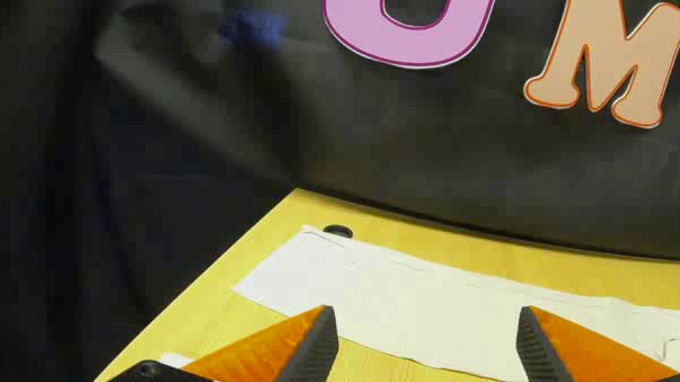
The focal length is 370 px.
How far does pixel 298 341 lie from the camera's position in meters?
0.12

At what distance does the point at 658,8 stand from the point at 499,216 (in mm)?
481

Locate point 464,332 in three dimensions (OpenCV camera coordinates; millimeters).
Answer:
(125, 181, 353)

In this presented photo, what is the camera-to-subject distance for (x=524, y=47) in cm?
41.5

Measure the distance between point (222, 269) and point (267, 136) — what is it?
270mm

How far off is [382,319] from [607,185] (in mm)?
437

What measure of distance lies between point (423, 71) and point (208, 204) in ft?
1.49

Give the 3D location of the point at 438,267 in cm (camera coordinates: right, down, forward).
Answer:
(12.8, 12.0, 46.7)

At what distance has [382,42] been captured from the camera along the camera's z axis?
46.1 centimetres

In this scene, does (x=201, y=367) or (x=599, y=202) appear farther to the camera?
(x=599, y=202)

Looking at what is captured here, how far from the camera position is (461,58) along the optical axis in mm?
445

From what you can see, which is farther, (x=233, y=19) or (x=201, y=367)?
(x=233, y=19)

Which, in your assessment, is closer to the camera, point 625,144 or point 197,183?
point 625,144

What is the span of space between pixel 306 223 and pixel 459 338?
28.3 cm

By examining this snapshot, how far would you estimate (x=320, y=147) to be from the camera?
56.9 centimetres

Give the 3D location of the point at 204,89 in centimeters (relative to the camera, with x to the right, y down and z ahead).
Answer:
(-23.3, -17.9, 55.0)

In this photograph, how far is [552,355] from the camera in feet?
0.29

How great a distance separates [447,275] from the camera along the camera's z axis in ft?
1.49

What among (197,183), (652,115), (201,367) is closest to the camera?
(201,367)

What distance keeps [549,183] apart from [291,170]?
429mm

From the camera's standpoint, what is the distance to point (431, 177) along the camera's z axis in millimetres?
553

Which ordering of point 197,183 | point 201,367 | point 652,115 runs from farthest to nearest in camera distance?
point 197,183 → point 652,115 → point 201,367

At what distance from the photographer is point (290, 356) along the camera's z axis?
106mm
